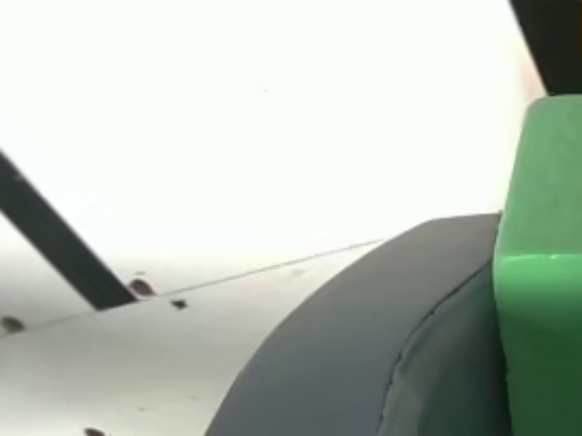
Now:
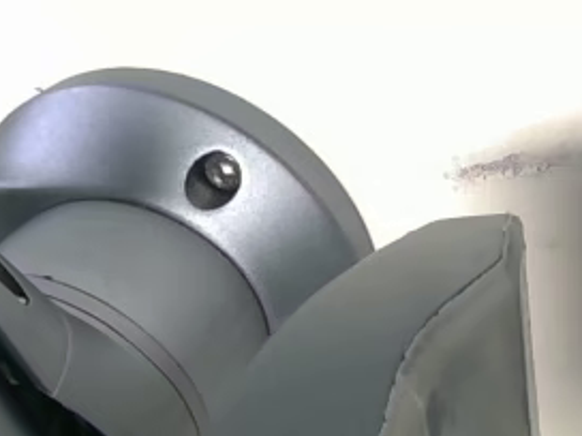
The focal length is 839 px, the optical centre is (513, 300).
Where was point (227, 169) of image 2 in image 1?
out of view
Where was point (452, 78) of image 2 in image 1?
out of view
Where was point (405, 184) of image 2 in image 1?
out of view
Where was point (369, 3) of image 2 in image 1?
out of view
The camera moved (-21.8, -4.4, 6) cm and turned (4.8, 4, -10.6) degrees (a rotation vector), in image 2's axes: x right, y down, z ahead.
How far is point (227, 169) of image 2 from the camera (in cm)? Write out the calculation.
In image 1: out of view, so can't triangulate
Depth by eye ≈ 18.9 cm
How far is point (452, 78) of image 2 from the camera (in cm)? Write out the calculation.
In image 1: out of view, so can't triangulate
Depth by eye ≈ 18.1 cm
